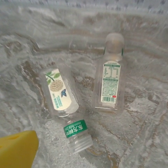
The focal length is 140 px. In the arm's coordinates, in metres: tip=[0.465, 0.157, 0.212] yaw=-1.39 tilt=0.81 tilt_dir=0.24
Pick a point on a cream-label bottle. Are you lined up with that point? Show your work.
Cream-label bottle: pixel (61, 100)
Where the gripper would land, going straight down: (111, 136)
Offset right in the image ~ -0.083 m
Offset up in the image ~ 0.060 m
Image right, in the arm's axes = (cos(yaw), sin(yaw)) = (cos(-1.39), sin(-1.39)) = (0.180, -0.984)
Image up, in the arm's axes = (-sin(yaw), cos(yaw)) = (0.984, 0.180)
Move = offset right * image right + offset up * image up = -0.083 * (0.180, -0.984) + 0.060 * (0.984, 0.180) = (0.044, 0.092) m
New position = tip + move = (0.465, 0.157) + (0.044, 0.092) = (0.509, 0.249) m
Length of the move = sqrt(0.044**2 + 0.092**2) = 0.102 m
Lined up (within 0.02 m)? 0.102 >= 0.02, so no
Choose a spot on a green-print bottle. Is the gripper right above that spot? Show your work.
Green-print bottle: pixel (110, 82)
Where the gripper would land, going straight down: (111, 136)
Offset right in the image ~ 0.003 m
Offset up in the image ~ 0.088 m
Image right, in the arm's axes = (cos(yaw), sin(yaw)) = (cos(-1.39), sin(-1.39)) = (0.180, -0.984)
Image up, in the arm's axes = (-sin(yaw), cos(yaw)) = (0.984, 0.180)
Move = offset right * image right + offset up * image up = 0.003 * (0.180, -0.984) + 0.088 * (0.984, 0.180) = (0.087, 0.013) m
New position = tip + move = (0.465, 0.157) + (0.087, 0.013) = (0.552, 0.170) m
Length of the move = sqrt(0.087**2 + 0.013**2) = 0.088 m
Lined up (within 0.02 m)? 0.088 >= 0.02, so no
